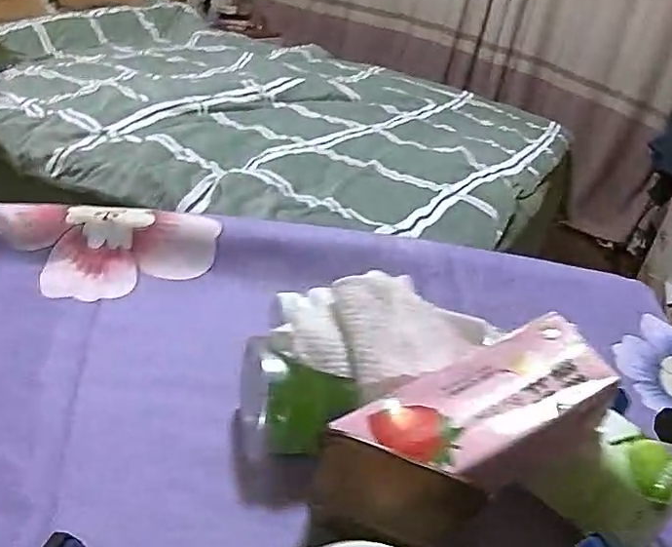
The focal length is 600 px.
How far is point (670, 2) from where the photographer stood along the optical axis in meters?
2.43

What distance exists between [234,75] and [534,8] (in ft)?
6.00

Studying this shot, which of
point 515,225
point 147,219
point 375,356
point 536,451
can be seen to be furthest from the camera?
point 515,225

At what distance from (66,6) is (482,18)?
199.9 centimetres

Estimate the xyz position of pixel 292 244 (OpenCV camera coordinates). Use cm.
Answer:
(-3.1, -2.1, 42.9)

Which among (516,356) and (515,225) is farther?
(515,225)

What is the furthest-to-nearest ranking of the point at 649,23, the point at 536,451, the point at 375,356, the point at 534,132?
the point at 649,23
the point at 534,132
the point at 375,356
the point at 536,451

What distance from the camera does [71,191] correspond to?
100.9 cm

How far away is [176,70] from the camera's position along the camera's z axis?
169.1 cm

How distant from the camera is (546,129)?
207.9 centimetres

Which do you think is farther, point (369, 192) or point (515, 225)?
point (515, 225)

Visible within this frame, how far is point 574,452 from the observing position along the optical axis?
0.26 meters

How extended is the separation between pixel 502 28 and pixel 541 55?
0.24 m

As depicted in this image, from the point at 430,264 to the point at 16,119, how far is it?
3.481 ft

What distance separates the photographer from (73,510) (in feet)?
0.73

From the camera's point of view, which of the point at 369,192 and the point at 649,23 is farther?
the point at 649,23

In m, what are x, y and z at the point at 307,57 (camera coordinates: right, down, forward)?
(-0.106, -0.847, 2.233)

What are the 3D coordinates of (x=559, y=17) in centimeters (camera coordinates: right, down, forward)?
(111.7, -134.2, 271.7)

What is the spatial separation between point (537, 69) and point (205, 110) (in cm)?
211.8

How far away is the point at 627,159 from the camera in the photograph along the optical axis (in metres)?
2.74

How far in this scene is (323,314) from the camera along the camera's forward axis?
0.29 meters

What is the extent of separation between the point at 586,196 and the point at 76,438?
302.3cm

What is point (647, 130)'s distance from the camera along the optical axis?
2.66m
